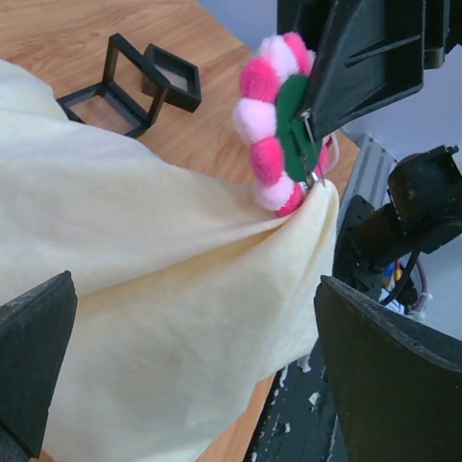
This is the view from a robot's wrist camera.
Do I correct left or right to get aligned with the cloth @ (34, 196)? Left, no doubt.
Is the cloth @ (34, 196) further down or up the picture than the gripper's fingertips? The cloth @ (34, 196) is further up in the picture.
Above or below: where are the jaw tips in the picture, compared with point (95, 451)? In the picture, the jaw tips are above point (95, 451).
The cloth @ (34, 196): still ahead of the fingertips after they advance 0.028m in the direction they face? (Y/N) Y.
